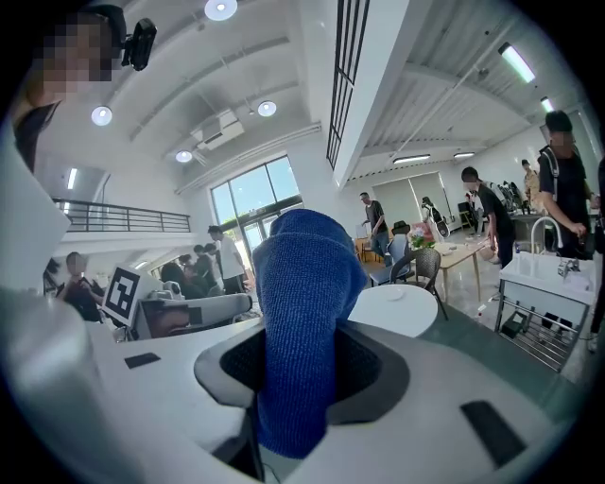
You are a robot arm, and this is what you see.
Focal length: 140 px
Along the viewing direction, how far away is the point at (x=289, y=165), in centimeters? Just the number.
485.2
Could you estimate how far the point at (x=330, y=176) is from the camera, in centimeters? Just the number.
451.1
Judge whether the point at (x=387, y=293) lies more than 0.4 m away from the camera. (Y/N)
Y.
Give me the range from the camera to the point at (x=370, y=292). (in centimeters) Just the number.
80.8
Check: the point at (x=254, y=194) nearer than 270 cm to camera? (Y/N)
N.
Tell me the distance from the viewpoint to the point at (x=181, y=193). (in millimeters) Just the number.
4682
